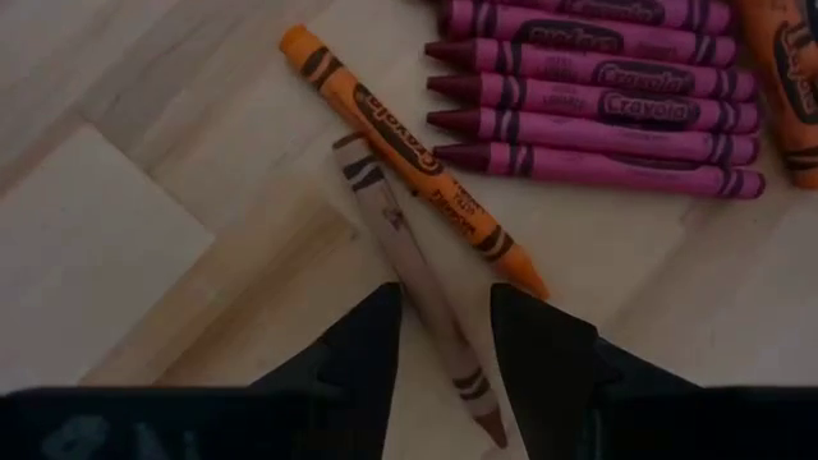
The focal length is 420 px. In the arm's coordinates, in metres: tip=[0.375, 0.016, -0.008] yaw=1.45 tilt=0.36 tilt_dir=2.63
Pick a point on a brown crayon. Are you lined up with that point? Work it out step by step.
Brown crayon: at (385, 219)
Going straight down, the gripper lands at: (449, 305)
Error right in the picture ≈ -0.017 m
Error up in the picture ≈ 0.023 m
Picture right, in the arm's axes = (cos(yaw), sin(yaw)) = (cos(1.45), sin(1.45)) = (0.121, 0.993)
Picture up, in the arm's axes = (-sin(yaw), cos(yaw)) = (-0.993, 0.121)
Move = error right × picture right + error up × picture up = -0.017 × (0.121, 0.993) + 0.023 × (-0.993, 0.121) = (-0.025, -0.014) m
Goal = tip + move = (0.375, 0.016) + (-0.025, -0.014) = (0.350, 0.002) m
Distance to move = √((-0.025)² + (-0.014)²) = 0.029 m
Lined up (within 0.02 m)? 0.029 ≥ 0.02, so no
